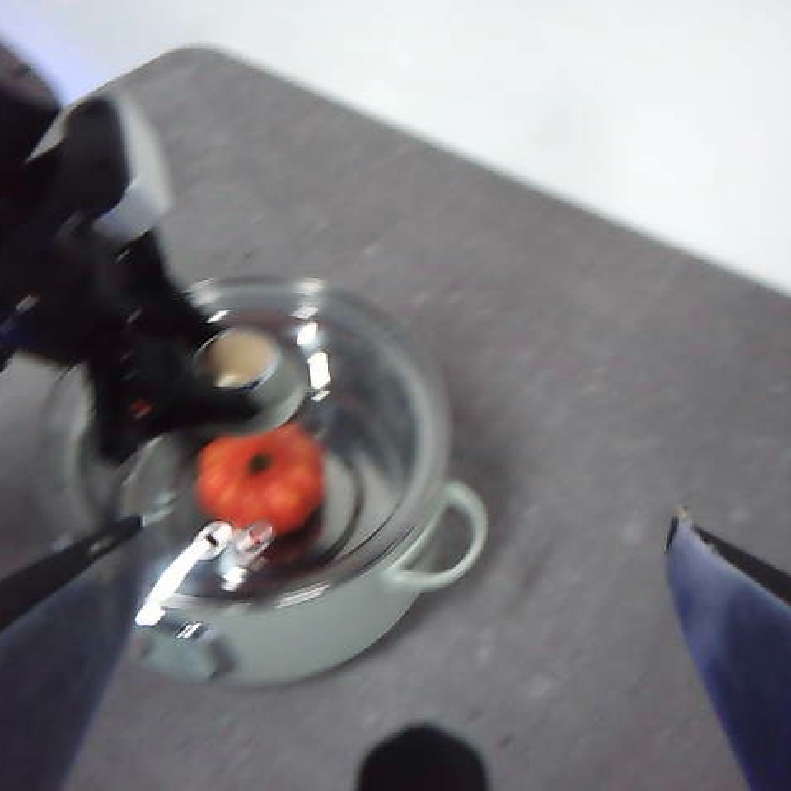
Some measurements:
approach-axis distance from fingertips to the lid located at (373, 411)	37.8 centimetres
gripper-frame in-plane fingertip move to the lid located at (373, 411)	left: 2.6 centimetres, down: 13.3 centimetres
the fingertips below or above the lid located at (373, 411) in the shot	below
